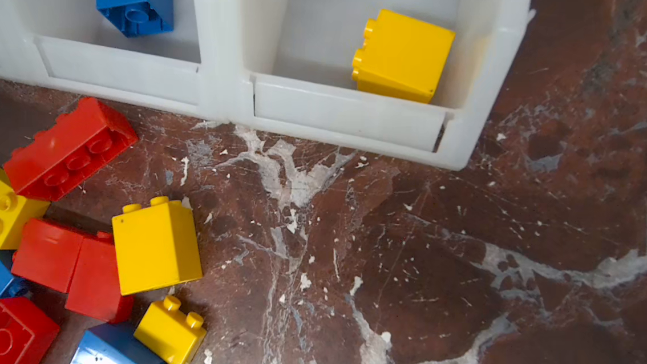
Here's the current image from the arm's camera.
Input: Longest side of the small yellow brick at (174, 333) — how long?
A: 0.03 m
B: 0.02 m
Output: A
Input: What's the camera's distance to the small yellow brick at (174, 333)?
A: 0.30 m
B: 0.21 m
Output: B
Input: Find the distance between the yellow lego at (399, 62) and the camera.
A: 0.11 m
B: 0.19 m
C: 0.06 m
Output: B
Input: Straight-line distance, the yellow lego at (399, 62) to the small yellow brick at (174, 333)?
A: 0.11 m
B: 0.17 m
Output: B
